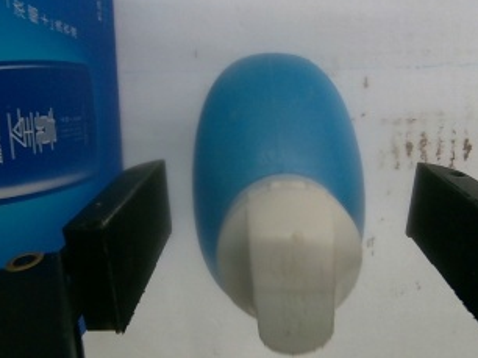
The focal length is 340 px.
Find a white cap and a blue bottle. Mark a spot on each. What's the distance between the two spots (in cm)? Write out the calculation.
White cap: at (289, 249), depth ≈ 6.8 cm
Blue bottle: at (280, 182), depth ≈ 7.8 cm
Gap in the image plane ≈ 1.3 cm
Depth gap = 7.8 - 6.8 = 1.0 cm
Straight-line distance = sqrt(gap in the image plane^2 + depth gap^2) = sqrt(1.3^2 + 1.0^2) = 1.6 cm
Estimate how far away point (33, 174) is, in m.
0.15
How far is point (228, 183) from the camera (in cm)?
8.8
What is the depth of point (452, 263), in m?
0.09
